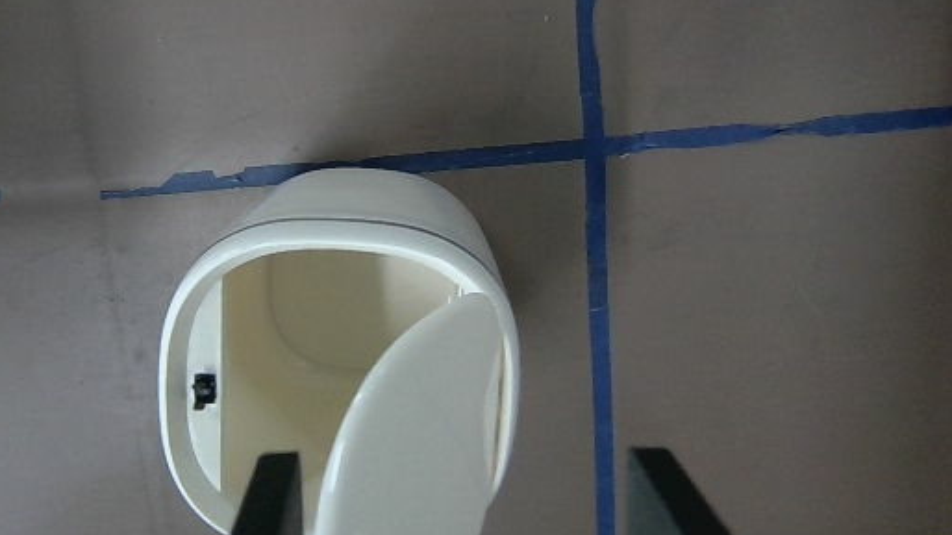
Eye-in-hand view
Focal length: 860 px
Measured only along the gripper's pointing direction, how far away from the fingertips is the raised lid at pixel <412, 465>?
about 9.3 cm
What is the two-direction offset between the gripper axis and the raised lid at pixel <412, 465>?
0.8 cm to the left, 3.7 cm down
